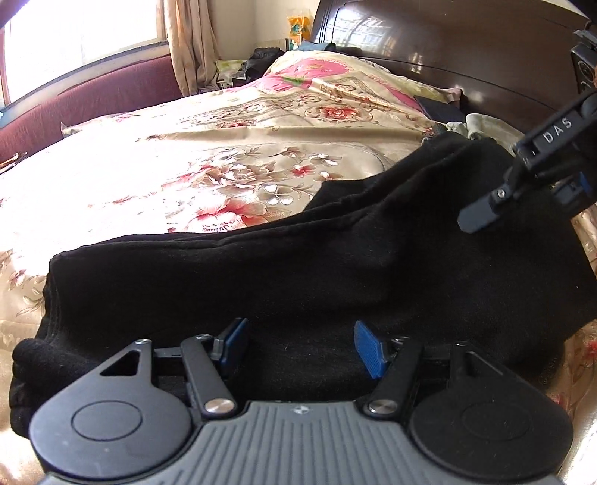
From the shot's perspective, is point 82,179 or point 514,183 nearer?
point 514,183

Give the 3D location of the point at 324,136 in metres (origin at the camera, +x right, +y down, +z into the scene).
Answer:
(0.048, -0.248, 0.512)

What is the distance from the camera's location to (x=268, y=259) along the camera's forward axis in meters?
0.182

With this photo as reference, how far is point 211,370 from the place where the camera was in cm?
7.7

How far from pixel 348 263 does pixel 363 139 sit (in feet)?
1.384

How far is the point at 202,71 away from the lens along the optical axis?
167.1 cm

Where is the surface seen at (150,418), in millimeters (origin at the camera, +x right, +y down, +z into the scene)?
(-36, 37, 51)

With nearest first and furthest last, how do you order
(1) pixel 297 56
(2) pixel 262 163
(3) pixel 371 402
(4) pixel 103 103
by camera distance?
(3) pixel 371 402
(2) pixel 262 163
(1) pixel 297 56
(4) pixel 103 103

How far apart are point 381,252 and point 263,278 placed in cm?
8.0

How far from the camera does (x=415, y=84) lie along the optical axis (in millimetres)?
756

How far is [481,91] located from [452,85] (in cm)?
12.4

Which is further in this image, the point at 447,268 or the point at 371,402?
the point at 447,268

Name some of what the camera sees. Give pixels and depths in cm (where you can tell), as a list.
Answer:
- floral satin bedspread (209, 179): 36.7 cm
- dark wooden headboard (466, 49)

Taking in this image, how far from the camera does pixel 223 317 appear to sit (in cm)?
16.5

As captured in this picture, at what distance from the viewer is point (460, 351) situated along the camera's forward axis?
0.267ft

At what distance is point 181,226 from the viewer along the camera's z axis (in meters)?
0.284

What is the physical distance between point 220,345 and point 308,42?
64.88 inches

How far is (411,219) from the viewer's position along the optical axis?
0.182 meters
